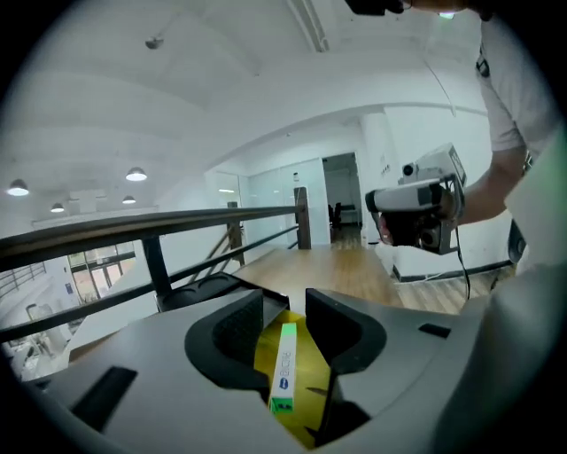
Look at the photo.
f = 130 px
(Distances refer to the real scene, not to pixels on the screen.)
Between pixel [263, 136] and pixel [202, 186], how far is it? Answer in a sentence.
The distance of pixel [202, 186] from pixel [263, 136] is about 1.39m.

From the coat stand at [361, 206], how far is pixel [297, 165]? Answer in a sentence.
I'd need a view that shows the coat stand, and this one doesn't.

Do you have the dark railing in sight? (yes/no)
yes

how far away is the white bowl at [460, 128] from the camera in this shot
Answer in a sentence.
I can't find the white bowl in this picture.

